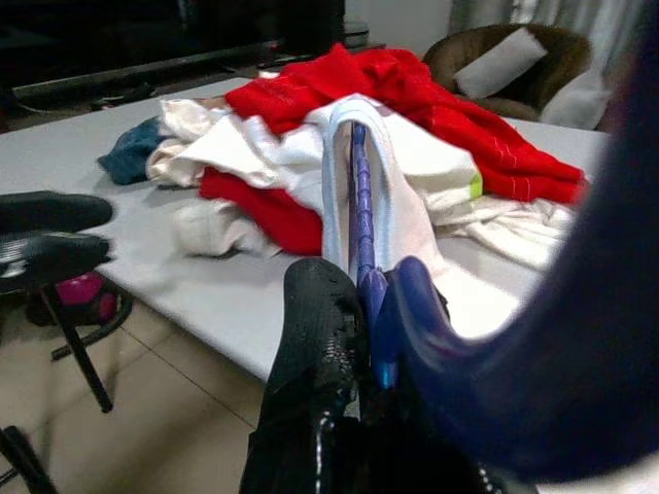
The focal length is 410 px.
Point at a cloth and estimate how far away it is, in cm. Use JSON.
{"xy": [125, 164], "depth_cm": 52.9}
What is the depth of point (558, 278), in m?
0.063
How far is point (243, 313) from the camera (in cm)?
32.4
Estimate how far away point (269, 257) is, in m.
0.387
